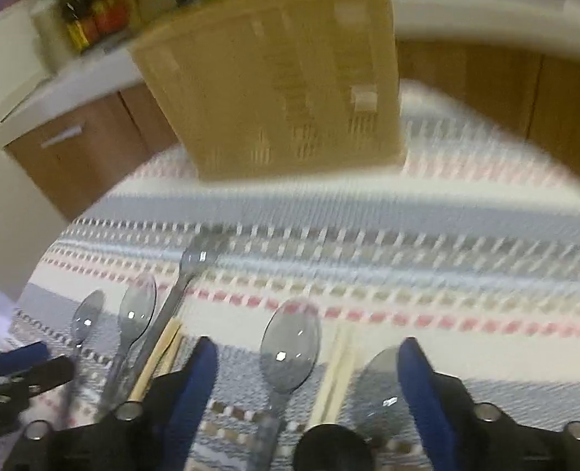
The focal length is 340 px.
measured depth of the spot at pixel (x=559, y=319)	0.150 m
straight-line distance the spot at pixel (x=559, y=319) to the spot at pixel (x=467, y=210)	0.100 m
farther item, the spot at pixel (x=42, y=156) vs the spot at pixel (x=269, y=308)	The spot at pixel (x=42, y=156)
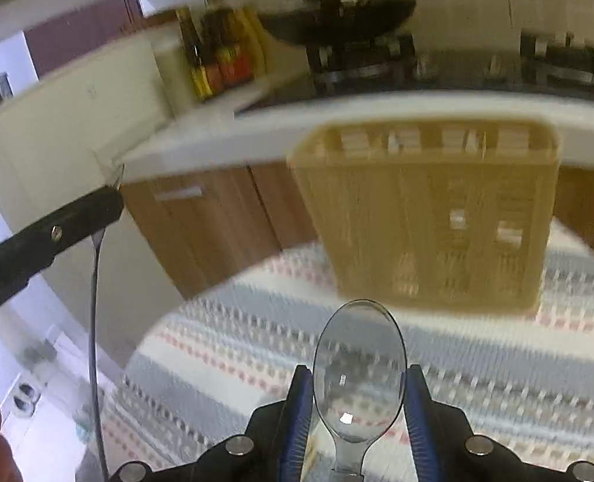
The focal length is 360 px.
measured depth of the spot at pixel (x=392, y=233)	0.254 m
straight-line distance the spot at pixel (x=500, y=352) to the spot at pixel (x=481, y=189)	0.128 m
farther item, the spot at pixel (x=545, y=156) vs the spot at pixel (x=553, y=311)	The spot at pixel (x=553, y=311)
